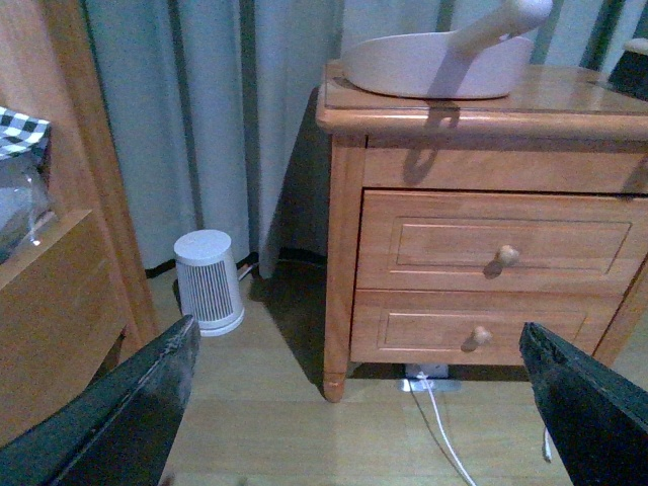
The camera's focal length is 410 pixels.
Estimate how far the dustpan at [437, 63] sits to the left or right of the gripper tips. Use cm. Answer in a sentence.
To line the gripper up with the dustpan at [437, 63], it needs to move 11.2 cm to the right.
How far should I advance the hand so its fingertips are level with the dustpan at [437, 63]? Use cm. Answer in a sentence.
The fingertips would draw even with the dustpan at [437, 63] after a forward move of 38.4 cm.
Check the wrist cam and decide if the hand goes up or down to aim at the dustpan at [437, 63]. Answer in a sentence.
Going by the hand-eye camera, the hand must shift toward the dustpan at [437, 63] up.
